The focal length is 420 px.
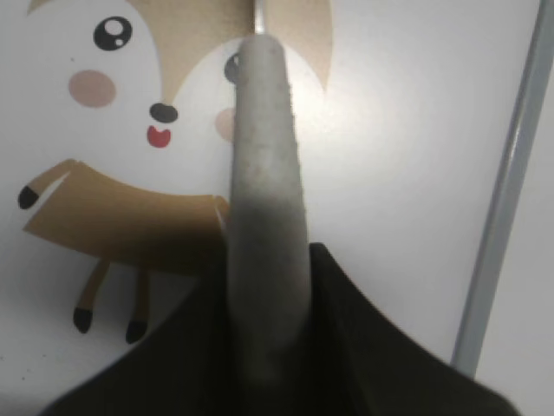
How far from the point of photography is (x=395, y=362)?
0.219ft

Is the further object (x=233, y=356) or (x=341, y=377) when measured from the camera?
(x=233, y=356)

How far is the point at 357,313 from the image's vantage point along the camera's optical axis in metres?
0.082

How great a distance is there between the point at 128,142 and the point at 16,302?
2.40 inches

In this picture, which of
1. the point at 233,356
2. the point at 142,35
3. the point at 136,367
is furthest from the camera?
the point at 142,35

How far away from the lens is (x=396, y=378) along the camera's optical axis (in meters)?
0.063

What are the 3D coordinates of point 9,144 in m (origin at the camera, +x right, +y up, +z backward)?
(-0.081, 0.019, -0.130)

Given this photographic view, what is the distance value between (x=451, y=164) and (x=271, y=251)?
7.4cm

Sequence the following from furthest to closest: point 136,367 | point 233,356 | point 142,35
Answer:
point 142,35 → point 233,356 → point 136,367

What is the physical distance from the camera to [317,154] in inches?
5.23

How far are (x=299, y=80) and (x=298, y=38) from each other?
0.012 meters

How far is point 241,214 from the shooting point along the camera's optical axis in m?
0.097

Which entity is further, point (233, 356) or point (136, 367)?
point (233, 356)

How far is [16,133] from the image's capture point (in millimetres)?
129

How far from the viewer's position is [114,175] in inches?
5.18

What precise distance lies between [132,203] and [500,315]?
0.404ft

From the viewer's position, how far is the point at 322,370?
0.086 meters

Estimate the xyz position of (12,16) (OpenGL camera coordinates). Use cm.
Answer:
(-7.9, 5.7, -12.6)

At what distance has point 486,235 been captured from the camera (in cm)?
13.7

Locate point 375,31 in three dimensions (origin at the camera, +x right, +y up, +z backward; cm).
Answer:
(3.0, 5.4, -12.9)

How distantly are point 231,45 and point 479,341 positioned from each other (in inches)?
4.84

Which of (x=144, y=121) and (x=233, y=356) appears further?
(x=144, y=121)

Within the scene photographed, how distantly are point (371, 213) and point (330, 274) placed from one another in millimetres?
43
